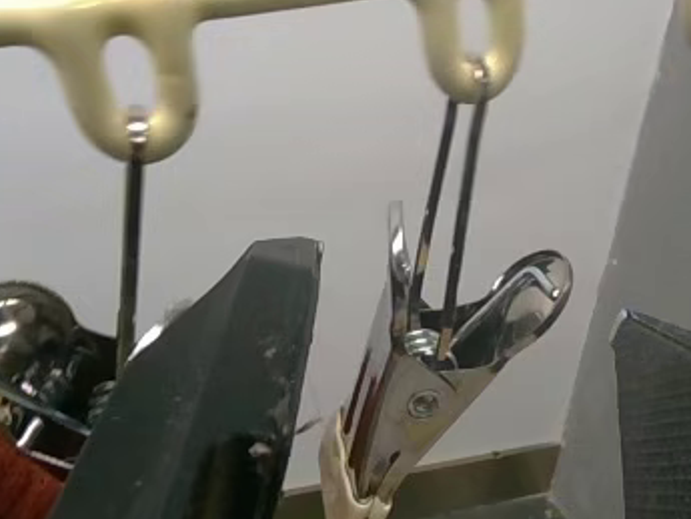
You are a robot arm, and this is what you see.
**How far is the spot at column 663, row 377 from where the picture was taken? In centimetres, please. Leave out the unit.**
9.2

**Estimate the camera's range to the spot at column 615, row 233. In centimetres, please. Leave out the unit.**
98.7

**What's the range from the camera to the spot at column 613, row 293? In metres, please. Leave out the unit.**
1.021

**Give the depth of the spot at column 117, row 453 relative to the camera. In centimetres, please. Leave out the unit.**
6.7

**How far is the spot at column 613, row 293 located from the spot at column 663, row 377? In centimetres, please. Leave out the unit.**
98.1

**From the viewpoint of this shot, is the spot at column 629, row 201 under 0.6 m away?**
Nope

